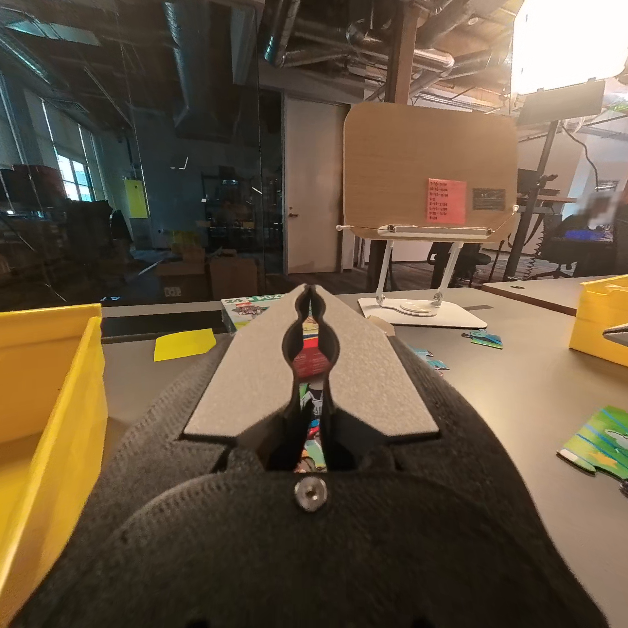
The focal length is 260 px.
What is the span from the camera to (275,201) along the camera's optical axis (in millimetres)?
4121

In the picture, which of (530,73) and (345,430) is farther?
(530,73)

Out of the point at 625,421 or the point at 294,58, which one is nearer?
the point at 625,421

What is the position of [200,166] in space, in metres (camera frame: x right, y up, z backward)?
(-1.776, 2.310, -4.140)

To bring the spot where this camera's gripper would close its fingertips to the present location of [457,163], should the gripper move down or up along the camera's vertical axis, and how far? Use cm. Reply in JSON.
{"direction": "up", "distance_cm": 26.5}

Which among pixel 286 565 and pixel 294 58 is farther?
pixel 294 58

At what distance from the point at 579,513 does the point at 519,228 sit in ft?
3.081

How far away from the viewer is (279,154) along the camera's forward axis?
12.833 feet

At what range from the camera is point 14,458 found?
0.193 meters

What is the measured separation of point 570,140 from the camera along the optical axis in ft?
15.765

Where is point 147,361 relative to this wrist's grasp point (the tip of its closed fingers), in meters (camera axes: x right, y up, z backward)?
(-0.209, -0.075, -0.178)

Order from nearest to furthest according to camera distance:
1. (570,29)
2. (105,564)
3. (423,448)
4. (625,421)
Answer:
(105,564) < (423,448) < (625,421) < (570,29)

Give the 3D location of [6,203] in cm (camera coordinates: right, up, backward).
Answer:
(-338.1, 121.3, -289.6)

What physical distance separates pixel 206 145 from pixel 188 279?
2.553 m

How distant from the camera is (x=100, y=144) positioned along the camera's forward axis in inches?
165.17

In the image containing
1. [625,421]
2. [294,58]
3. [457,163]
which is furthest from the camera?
[294,58]

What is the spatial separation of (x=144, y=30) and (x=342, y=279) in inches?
144.44

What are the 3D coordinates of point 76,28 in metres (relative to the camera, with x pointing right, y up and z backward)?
(-2.525, 3.029, -2.800)

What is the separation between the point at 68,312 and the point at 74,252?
375.1cm

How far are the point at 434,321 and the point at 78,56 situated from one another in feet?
17.502

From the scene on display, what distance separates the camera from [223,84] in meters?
3.691

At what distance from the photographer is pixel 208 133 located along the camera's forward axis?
4.007m

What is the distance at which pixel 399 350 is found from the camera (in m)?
0.090

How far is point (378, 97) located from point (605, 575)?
4827mm

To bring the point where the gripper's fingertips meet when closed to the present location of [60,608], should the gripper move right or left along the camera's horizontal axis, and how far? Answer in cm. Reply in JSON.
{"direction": "left", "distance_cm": 3.9}

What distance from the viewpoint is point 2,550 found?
0.202ft

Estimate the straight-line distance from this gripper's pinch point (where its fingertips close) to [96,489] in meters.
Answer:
0.119
